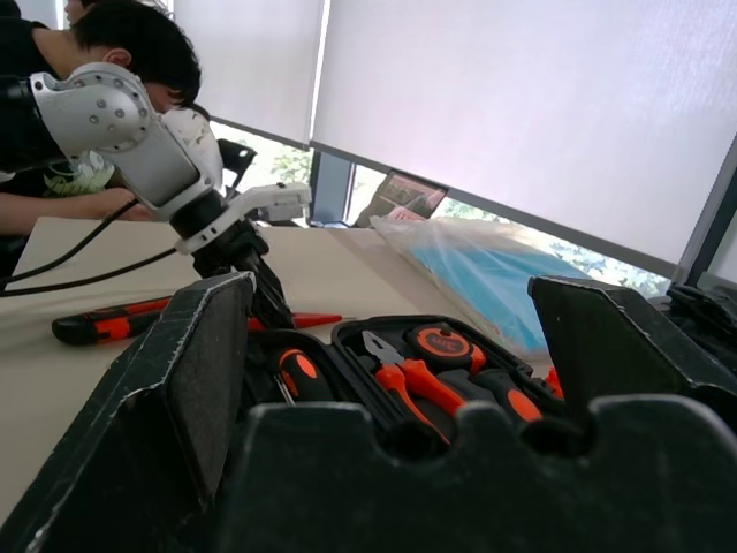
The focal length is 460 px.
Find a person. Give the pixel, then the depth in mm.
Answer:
[143, 44], 702 mm

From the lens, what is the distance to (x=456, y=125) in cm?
118.1

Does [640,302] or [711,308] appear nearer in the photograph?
[640,302]

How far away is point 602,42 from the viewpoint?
89.8 centimetres

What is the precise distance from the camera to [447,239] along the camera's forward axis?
2.382ft

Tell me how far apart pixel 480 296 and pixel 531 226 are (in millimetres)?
528

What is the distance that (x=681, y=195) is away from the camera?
807mm

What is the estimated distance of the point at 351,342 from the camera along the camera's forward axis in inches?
14.75

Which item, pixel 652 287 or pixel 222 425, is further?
pixel 652 287

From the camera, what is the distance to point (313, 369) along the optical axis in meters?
0.32

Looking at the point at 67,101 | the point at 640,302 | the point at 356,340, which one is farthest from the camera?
the point at 356,340

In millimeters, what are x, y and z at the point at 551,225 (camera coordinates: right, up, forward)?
(394, 99, 963)

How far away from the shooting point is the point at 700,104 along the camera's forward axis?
0.78 meters

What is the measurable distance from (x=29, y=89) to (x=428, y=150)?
1.06 m

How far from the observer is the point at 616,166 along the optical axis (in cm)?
88.6

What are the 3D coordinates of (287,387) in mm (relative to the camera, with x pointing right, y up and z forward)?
(-52, -78, 309)

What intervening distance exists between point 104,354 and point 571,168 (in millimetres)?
921

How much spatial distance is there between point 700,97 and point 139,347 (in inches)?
39.10
